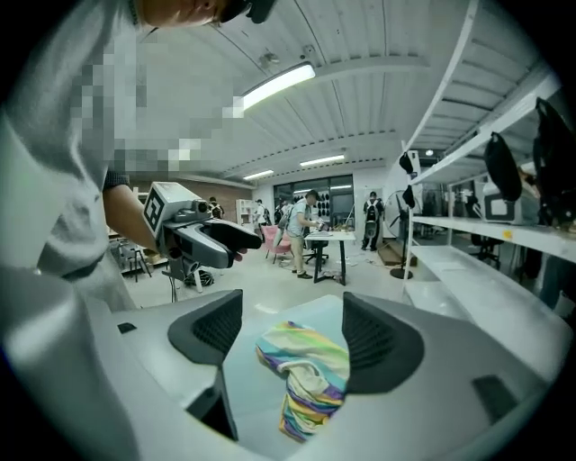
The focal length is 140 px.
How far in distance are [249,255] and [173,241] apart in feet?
12.657

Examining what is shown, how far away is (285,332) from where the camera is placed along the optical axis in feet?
1.241

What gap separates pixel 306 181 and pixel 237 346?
550.9 cm

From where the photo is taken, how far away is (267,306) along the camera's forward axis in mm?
1554

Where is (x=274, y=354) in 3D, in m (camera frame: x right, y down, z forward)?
(-0.046, 0.378, 0.321)

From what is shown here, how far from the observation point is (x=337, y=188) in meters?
4.811

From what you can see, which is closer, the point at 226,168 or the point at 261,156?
the point at 261,156

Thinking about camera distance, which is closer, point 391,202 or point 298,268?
point 298,268

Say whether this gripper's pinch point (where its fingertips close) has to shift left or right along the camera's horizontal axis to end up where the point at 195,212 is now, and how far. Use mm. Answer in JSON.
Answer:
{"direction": "left", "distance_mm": 151}

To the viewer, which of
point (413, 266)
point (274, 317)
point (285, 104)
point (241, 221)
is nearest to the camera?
point (274, 317)

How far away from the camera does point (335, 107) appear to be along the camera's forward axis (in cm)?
177.1

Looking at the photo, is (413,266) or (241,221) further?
(241,221)

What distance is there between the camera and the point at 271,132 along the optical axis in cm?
253.0

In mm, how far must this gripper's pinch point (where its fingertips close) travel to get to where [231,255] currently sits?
81

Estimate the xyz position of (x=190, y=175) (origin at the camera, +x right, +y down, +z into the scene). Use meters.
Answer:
(-3.143, -1.685, 3.616)

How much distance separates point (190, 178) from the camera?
3.632 metres

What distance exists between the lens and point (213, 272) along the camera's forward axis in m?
2.621

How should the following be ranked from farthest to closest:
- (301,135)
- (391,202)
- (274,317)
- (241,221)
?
(241,221) → (391,202) → (301,135) → (274,317)

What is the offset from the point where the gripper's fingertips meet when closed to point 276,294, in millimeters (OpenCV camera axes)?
(-172, 892, 1706)

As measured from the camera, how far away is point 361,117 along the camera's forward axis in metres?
1.940

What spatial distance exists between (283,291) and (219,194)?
4464 millimetres

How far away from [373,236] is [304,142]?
3.052 m

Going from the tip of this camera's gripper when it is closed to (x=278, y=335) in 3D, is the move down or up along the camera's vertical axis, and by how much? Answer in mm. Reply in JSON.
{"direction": "down", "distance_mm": 299}

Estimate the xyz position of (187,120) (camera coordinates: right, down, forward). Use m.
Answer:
(-1.756, -1.865, 1.650)

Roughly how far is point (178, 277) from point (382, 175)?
5169 millimetres

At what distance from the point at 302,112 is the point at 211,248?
2712 mm

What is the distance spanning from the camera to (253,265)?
9.937 ft
